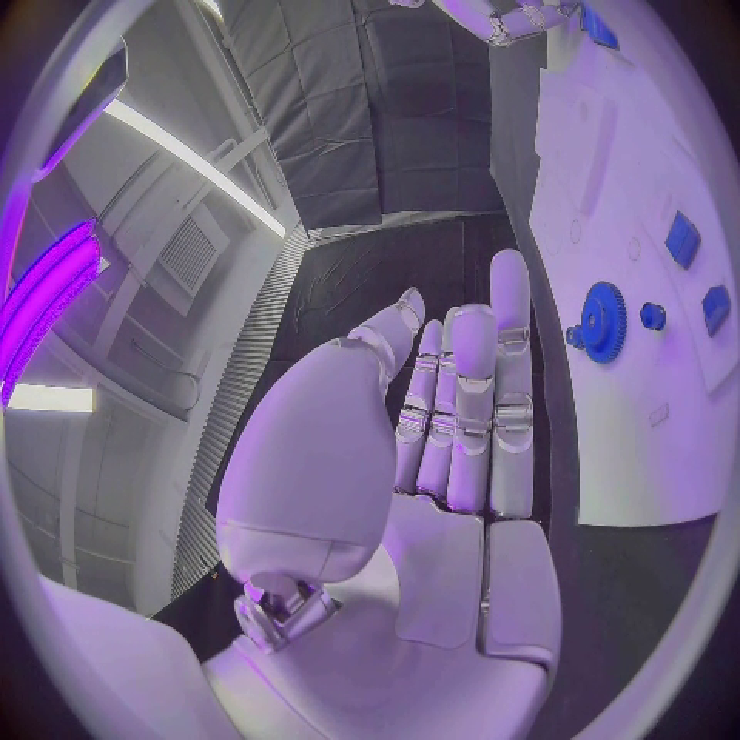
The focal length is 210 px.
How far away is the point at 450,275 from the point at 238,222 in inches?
80.88

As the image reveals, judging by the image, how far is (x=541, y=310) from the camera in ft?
0.859

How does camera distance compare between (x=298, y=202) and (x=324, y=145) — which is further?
(x=298, y=202)

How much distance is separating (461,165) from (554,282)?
94.9 cm

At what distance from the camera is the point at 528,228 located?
11.51 inches

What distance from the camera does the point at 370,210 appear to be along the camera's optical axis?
1.143m

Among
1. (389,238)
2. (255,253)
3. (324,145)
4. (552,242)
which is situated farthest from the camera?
(255,253)

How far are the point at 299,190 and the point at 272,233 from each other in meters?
0.922

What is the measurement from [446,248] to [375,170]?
51.2 cm

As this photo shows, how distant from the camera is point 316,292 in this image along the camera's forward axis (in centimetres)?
119.7

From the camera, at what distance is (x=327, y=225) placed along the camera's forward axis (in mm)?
1296

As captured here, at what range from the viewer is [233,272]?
5.087 feet

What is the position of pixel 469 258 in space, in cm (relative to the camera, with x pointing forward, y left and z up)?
(85.3, -43.7, 41.9)

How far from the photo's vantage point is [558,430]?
0.220 metres

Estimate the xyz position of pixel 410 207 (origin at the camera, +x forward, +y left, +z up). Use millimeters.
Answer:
(1083, -216, 777)

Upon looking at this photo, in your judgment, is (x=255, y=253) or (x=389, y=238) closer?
(x=389, y=238)

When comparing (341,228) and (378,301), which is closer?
(378,301)

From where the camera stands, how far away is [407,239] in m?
1.056

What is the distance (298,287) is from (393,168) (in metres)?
0.830

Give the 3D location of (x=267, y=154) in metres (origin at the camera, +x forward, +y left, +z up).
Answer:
(1.990, 1.403, 2.291)

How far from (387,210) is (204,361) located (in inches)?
63.85

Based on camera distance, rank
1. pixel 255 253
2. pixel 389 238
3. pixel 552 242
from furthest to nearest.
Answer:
pixel 255 253, pixel 389 238, pixel 552 242

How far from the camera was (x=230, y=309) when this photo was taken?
1.486 m
